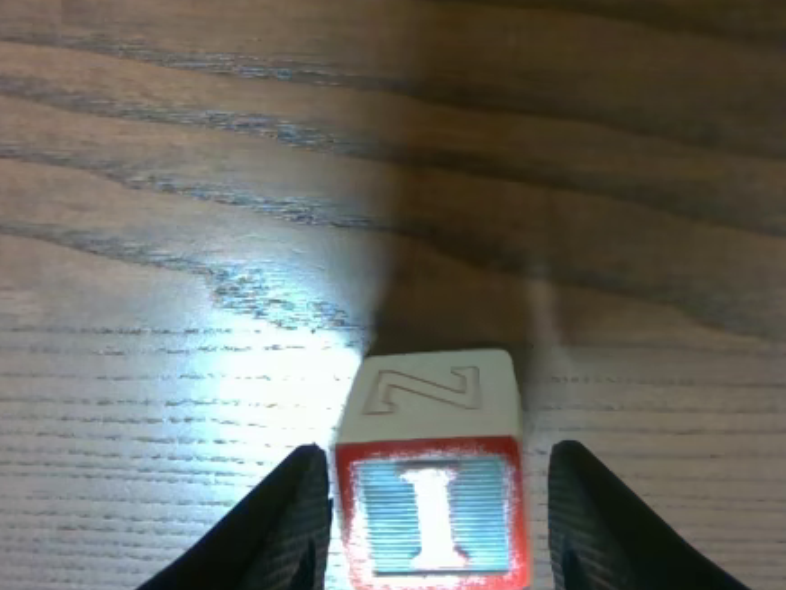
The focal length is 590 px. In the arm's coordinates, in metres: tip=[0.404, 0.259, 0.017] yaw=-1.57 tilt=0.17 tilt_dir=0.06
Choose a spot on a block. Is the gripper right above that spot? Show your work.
Block: pixel (433, 527)
Where the gripper would land: (429, 488)
Offset right in the picture ≈ 0.001 m
Offset up in the picture ≈ -0.001 m
Picture right, in the arm's axes = (cos(yaw), sin(yaw)) = (cos(-1.57), sin(-1.57)) = (0.001, -1.000)
Picture up, in the arm's axes = (-sin(yaw), cos(yaw)) = (1.000, 0.001)
Move = offset right × picture right + offset up × picture up = 0.001 × (0.001, -1.000) + (-0.001) × (1.000, 0.001) = (-0.001, -0.001) m
Target = tip + move = (0.404, 0.259) + (-0.001, -0.001) = (0.403, 0.258) m
Distance to move = √((-0.001)² + (-0.001)²) = 0.001 m
Lined up (within 0.02 m)? 0.001 < 0.02, so yes
